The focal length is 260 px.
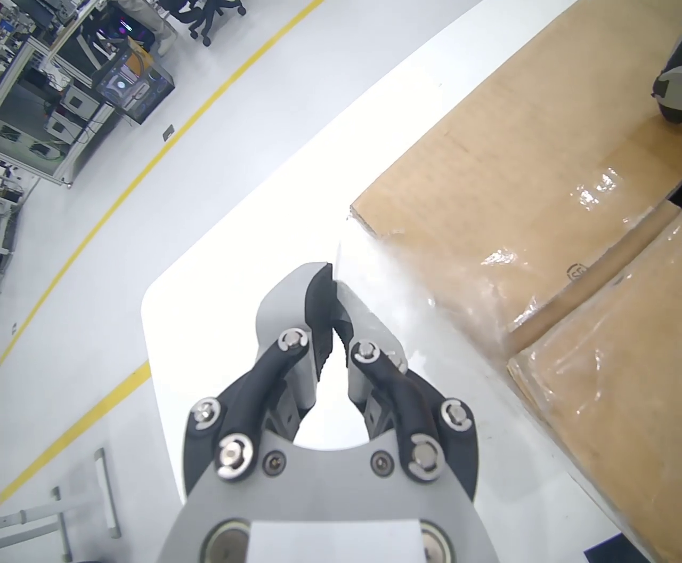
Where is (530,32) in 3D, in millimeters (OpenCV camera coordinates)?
(272, -343, 307)

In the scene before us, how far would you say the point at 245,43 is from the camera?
1.76 metres

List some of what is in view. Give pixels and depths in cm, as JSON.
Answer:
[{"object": "box", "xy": [505, 176], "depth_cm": 13.1}]

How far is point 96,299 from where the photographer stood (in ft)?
5.78

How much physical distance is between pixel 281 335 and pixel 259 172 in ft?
4.76

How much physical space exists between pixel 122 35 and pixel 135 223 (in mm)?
2236

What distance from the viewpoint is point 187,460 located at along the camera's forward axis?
0.201ft

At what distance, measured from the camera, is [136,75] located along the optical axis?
1.89m

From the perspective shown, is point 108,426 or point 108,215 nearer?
point 108,426

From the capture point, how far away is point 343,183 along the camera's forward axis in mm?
379

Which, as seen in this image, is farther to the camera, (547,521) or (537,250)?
(547,521)

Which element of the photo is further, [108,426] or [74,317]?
[74,317]

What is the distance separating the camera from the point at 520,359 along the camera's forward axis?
10.6 centimetres

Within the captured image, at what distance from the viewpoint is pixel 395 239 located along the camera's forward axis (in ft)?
0.49

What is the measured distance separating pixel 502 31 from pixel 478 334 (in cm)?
46.4

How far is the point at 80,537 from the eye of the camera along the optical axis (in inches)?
51.88

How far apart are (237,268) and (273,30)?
2.13 metres

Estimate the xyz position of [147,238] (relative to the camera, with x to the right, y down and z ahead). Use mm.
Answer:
(-1227, -299, 1655)
